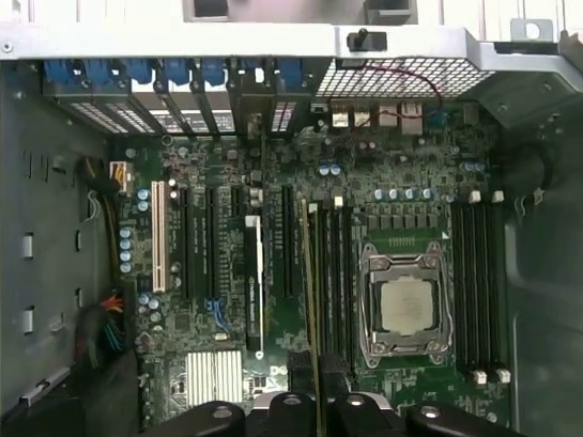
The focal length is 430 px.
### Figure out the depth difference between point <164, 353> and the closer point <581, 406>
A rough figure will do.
About 5 centimetres.

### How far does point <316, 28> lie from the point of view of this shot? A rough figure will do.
About 20 centimetres.

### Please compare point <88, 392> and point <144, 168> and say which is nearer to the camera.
Point <88, 392>.

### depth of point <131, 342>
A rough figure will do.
About 32 centimetres.

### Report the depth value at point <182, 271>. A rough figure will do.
About 34 centimetres.

